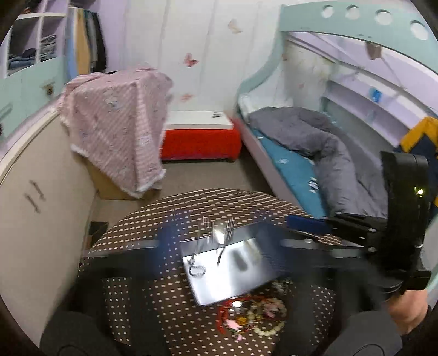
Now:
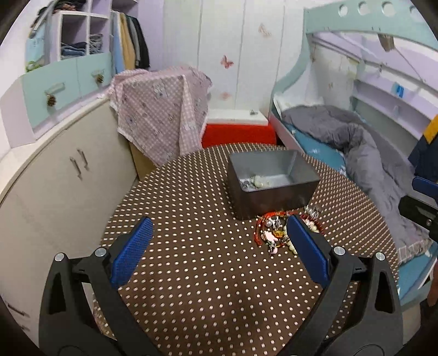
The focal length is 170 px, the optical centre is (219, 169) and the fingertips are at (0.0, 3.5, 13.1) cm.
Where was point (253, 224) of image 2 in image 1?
[215, 311]
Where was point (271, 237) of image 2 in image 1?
[234, 325]
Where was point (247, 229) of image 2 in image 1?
[209, 317]
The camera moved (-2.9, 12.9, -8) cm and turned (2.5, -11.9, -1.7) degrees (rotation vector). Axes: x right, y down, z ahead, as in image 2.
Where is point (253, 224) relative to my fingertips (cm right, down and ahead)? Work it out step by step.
In image 1: (215, 311)
Lens distortion: too large to triangulate
Depth ≈ 25.1 cm
Right of the camera ≈ 5.3 cm
Down from the camera ≈ 8.6 cm
Offset = (right, down, depth) - fingertips = (5.3, 8.6, 25.1) - (0.0, 3.5, 13.1) = (5.3, 5.1, 12.0) cm
Would the fingertips close on that exact spot? no
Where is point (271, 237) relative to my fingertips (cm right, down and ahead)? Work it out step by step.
In image 1: (234, 325)
Lens distortion: too large to triangulate
Depth ≈ 22.4 cm
Right of the camera ≈ 7.5 cm
Down from the camera ≈ 9.9 cm
Offset = (right, down, depth) - fingertips = (7.5, 9.9, 22.4) - (0.0, 3.5, 13.1) = (7.5, 6.4, 9.3) cm
Would the fingertips close on that exact spot? no
